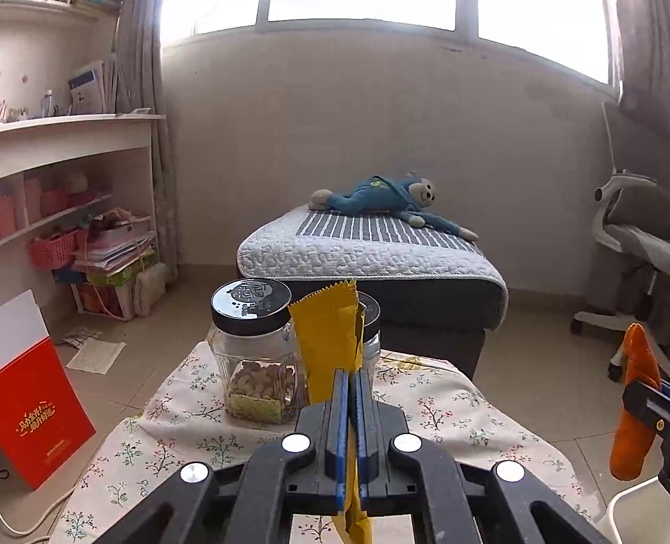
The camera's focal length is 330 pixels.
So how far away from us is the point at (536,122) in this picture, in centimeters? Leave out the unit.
99.5
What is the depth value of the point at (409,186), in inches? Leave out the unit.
35.8
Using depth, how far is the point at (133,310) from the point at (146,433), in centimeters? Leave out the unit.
89.7
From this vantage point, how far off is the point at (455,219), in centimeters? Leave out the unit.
118.2
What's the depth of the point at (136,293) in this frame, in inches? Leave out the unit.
41.4
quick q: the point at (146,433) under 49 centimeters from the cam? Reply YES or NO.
YES
